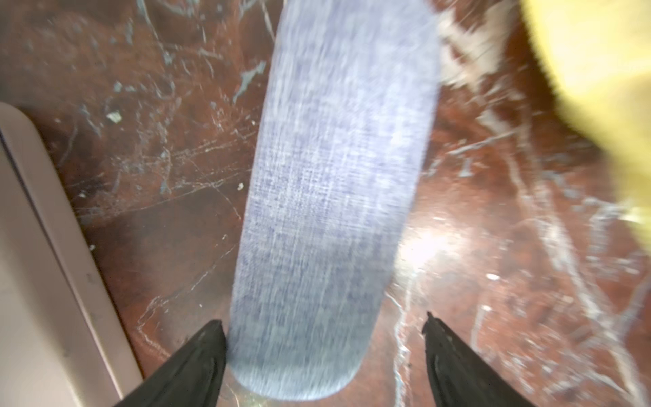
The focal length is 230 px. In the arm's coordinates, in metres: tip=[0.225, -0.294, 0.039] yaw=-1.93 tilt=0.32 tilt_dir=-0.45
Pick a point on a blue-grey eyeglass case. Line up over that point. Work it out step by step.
Blue-grey eyeglass case: pixel (334, 176)
Going straight down, the gripper lands at: (324, 331)
Error right in the picture ~ 0.004 m
Error up in the picture ~ 0.061 m
Picture right, in the arm's axes = (cos(yaw), sin(yaw)) = (cos(-1.93), sin(-1.93)) = (-0.352, -0.936)
Picture up, in the arm's axes = (-sin(yaw), cos(yaw)) = (0.936, -0.352)
Move = error right * picture right + error up * picture up = 0.004 * (-0.352, -0.936) + 0.061 * (0.936, -0.352) = (0.056, -0.025) m
New position = tip + move = (0.225, -0.294) + (0.056, -0.025) = (0.281, -0.319) m
Distance to move = sqrt(0.056**2 + (-0.025)**2) = 0.061 m
Lined up before moving (within 0.02 m)? 0.061 >= 0.02, so no
